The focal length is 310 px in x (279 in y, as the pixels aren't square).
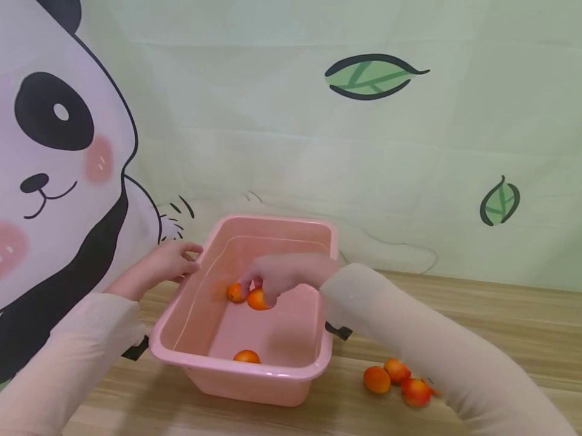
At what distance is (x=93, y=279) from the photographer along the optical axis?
51.5 cm

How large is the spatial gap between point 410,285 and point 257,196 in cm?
39.2

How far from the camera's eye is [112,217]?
572 mm

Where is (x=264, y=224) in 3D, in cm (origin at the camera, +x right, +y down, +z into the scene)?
(-5.1, 1.4, 61.1)

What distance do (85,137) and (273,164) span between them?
0.296 metres

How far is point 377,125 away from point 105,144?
1.482ft

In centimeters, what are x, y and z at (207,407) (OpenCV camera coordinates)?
(-12.5, 31.6, 47.1)

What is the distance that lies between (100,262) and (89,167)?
6.98 inches

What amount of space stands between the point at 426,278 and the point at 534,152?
13.65 inches

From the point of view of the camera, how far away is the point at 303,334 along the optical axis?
0.589 meters

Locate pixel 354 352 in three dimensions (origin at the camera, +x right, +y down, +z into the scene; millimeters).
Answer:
(114, 265, 557)

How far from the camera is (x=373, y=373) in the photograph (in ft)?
1.610

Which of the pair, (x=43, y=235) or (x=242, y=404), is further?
(x=242, y=404)

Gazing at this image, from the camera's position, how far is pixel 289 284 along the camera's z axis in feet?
1.213

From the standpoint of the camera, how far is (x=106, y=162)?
54.1cm

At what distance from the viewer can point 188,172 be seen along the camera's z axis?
626 millimetres

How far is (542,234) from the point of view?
57.4 cm

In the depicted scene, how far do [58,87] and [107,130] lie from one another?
0.107 meters

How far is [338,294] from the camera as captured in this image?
1.029 ft
